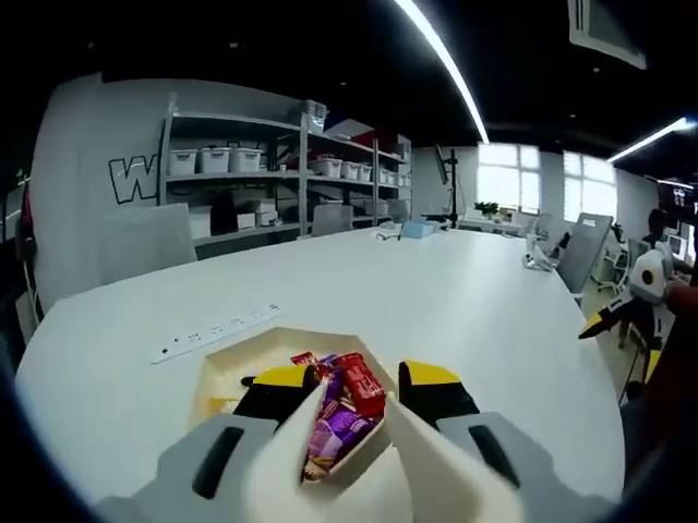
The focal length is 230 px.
foreground pick, the surface at (337, 198) vs the surface at (261, 226): the surface at (261, 226)
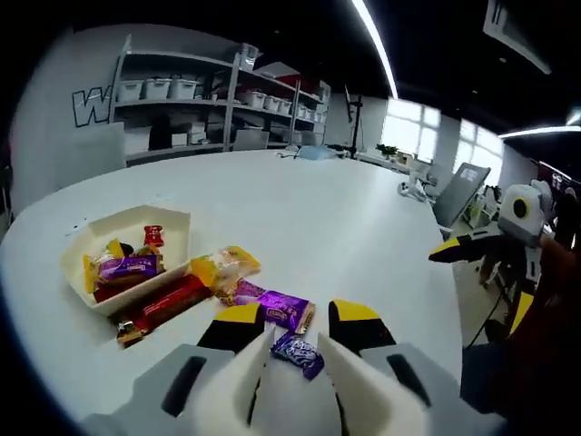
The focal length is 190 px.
foreground pick, the surface at (327, 130) vs the surface at (169, 331): the surface at (169, 331)
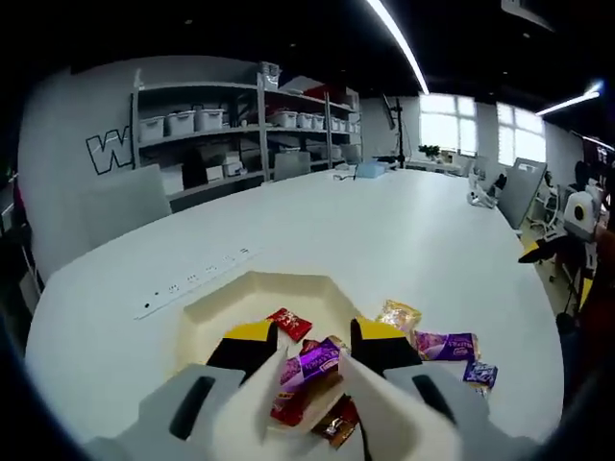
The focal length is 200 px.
foreground pick, the surface at (256, 305) vs the surface at (336, 387): the surface at (336, 387)
